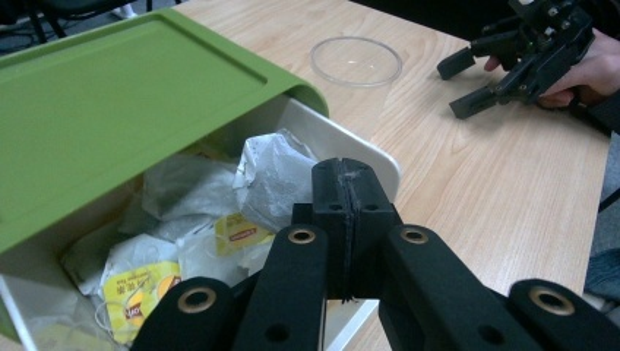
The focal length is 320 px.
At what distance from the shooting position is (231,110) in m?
0.139

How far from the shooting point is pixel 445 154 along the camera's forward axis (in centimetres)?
31.3

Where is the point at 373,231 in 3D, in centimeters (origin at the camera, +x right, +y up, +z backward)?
(1.6, -1.4, -8.1)

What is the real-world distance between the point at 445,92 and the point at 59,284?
39.3 cm

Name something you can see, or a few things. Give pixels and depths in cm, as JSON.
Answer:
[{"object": "box", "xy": [380, 161], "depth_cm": 14.3}]

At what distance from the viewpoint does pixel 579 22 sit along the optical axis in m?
0.282

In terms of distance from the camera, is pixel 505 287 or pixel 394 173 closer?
pixel 394 173

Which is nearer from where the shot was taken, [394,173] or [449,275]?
[449,275]

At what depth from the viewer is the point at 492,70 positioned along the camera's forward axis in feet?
1.227

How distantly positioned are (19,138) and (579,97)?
1.526ft

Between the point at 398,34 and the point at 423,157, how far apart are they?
0.254m

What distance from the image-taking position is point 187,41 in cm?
18.7

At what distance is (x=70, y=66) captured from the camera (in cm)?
16.7

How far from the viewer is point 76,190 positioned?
108 millimetres

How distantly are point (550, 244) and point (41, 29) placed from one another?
1358 millimetres

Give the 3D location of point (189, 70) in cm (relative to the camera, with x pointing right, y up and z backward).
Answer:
(-6.4, 5.5, -16.6)

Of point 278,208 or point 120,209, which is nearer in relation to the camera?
point 278,208

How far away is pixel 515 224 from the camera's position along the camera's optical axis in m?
0.262
